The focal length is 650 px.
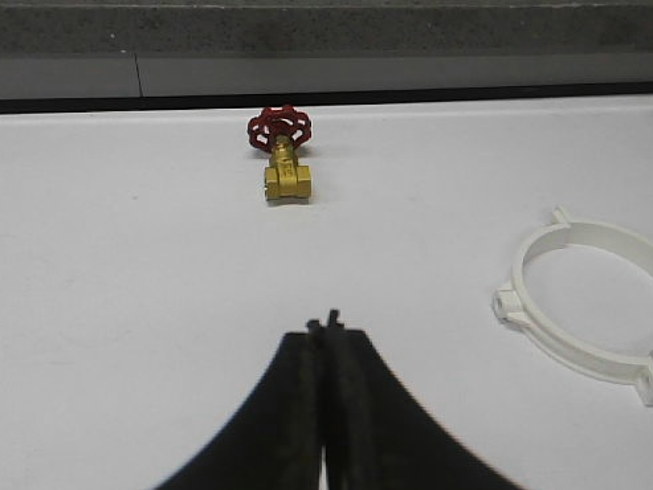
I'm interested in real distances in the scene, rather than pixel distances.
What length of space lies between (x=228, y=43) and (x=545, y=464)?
396 mm

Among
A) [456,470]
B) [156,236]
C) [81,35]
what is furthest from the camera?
[81,35]

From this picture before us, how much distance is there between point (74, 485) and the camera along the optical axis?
0.34m

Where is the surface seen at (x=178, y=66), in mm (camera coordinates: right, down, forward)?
(-128, -154, 558)

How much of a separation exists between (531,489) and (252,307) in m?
0.19

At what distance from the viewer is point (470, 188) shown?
0.53m

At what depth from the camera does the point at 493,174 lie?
54.1 centimetres

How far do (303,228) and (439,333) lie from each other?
0.421ft

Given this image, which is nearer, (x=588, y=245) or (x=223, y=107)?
(x=588, y=245)

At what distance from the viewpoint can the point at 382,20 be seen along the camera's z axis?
1.784ft

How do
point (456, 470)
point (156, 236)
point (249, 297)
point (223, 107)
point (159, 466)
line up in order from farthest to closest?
point (223, 107), point (156, 236), point (249, 297), point (159, 466), point (456, 470)

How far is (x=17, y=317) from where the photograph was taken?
1.339 ft

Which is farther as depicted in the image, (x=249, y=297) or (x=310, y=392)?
(x=249, y=297)

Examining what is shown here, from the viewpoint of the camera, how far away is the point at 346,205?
0.50 meters

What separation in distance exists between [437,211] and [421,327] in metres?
0.12

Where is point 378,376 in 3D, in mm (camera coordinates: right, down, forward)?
(8, 21, 103)

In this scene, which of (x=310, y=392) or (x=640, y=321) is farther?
(x=640, y=321)

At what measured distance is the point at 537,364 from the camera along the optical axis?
0.41 m

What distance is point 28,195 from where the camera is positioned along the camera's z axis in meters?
0.49

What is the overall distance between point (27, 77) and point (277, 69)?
0.21 m

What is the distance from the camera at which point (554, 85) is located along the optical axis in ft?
2.08

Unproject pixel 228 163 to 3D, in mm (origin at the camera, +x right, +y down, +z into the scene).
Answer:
(-80, -67, 529)

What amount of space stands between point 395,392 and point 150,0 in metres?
0.48
